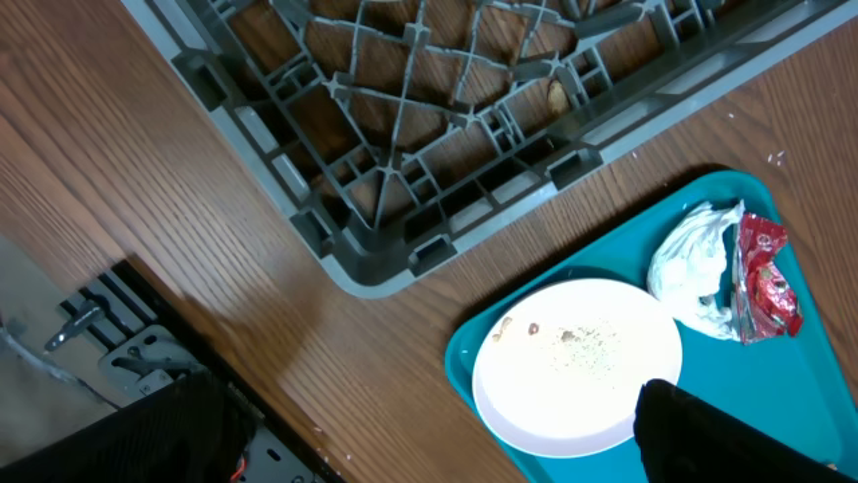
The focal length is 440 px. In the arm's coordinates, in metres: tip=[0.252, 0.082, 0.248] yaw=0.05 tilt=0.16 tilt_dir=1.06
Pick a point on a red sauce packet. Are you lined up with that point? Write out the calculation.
Red sauce packet: at (767, 314)
Spot straight below the gripper: (401, 183)
Error right in the image ≈ 0.318 m
Error up in the image ≈ -0.114 m
Image right, in the arm's axes = (cos(yaw), sin(yaw)) = (cos(0.05), sin(0.05)) = (0.999, 0.050)
Image up, in the arm's axes = (-sin(yaw), cos(yaw)) = (-0.050, 0.999)
Move = error right × image right + error up × image up = 0.318 × (0.999, 0.050) + (-0.114) × (-0.050, 0.999) = (0.323, -0.098) m
Target = tip + move = (0.252, 0.082) + (0.323, -0.098) = (0.575, -0.016) m
Distance to move = √(0.323² + (-0.098)²) = 0.338 m
Lined up (within 0.02 m)? 0.338 ≥ 0.02, so no
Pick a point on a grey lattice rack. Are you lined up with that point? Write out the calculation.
Grey lattice rack: at (721, 46)
Spot straight below the gripper: (401, 183)
Error right in the image ≈ 0.197 m
Error up in the image ≈ 0.094 m
Image right, in the arm's axes = (cos(yaw), sin(yaw)) = (cos(0.05), sin(0.05)) = (0.999, 0.050)
Image up, in the arm's axes = (-sin(yaw), cos(yaw)) = (-0.050, 0.999)
Move = error right × image right + error up × image up = 0.197 × (0.999, 0.050) + 0.094 × (-0.050, 0.999) = (0.192, 0.104) m
Target = tip + move = (0.252, 0.082) + (0.192, 0.104) = (0.444, 0.186) m
Distance to move = √(0.192² + 0.104²) = 0.218 m
Lined up (within 0.02 m)? 0.218 ≥ 0.02, so no
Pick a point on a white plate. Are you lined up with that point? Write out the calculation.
White plate: at (558, 383)
Spot straight below the gripper: (401, 183)
Error right in the image ≈ 0.143 m
Error up in the image ≈ -0.187 m
Image right, in the arm's axes = (cos(yaw), sin(yaw)) = (cos(0.05), sin(0.05)) = (0.999, 0.050)
Image up, in the arm's axes = (-sin(yaw), cos(yaw)) = (-0.050, 0.999)
Move = error right × image right + error up × image up = 0.143 × (0.999, 0.050) + (-0.187) × (-0.050, 0.999) = (0.152, -0.180) m
Target = tip + move = (0.252, 0.082) + (0.152, -0.180) = (0.404, -0.098) m
Distance to move = √(0.152² + (-0.180)²) = 0.236 m
Lined up (within 0.02 m)? 0.236 ≥ 0.02, so no
